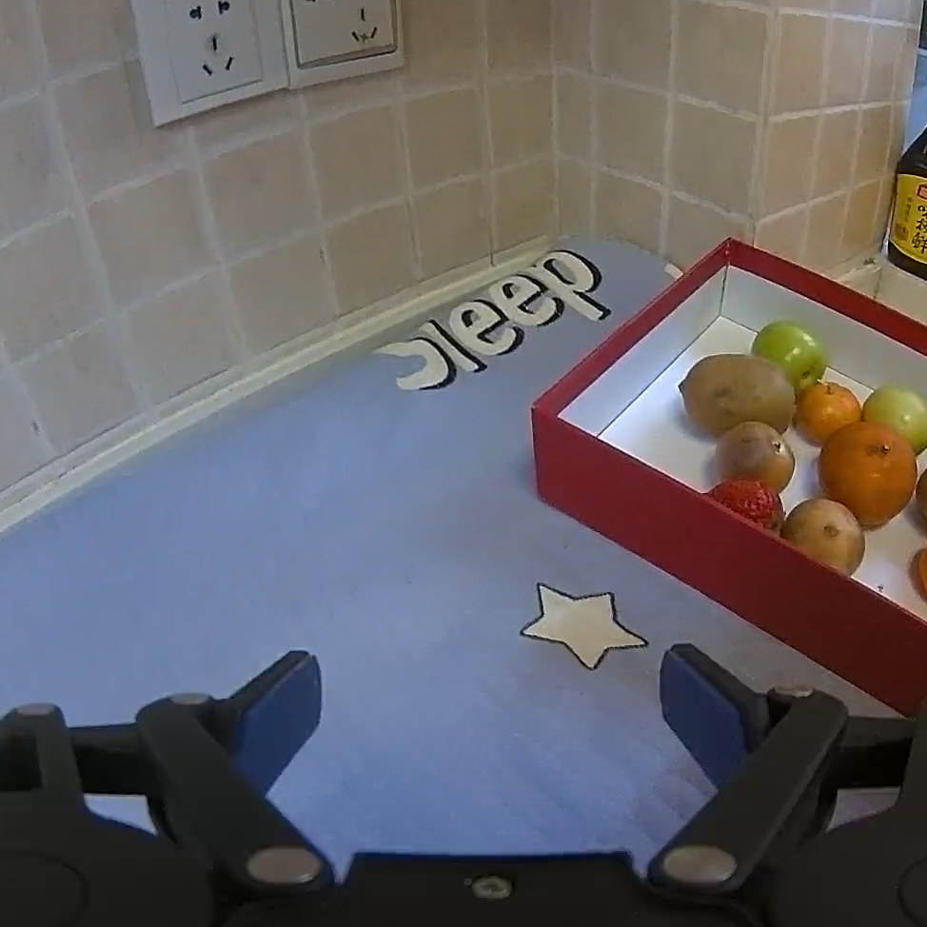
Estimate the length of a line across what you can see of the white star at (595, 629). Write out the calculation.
True size ≈ 5.4 cm
Endpoints: (539, 609), (644, 647)
Apparent size = √((644 − 539)² + (647 − 609)²) = 112 px
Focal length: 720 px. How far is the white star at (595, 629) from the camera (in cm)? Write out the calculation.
Distance = focal length × true size ÷ apparent size = 720 × 5.4 ÷ 112 = 34.7 cm
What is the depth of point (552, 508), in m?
0.39
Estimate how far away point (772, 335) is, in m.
0.41
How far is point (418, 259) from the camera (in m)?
0.51
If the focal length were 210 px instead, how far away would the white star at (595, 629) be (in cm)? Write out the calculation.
Distance = focal length × true size ÷ apparent size = 210 × 5.4 ÷ 112 = 10.1 cm
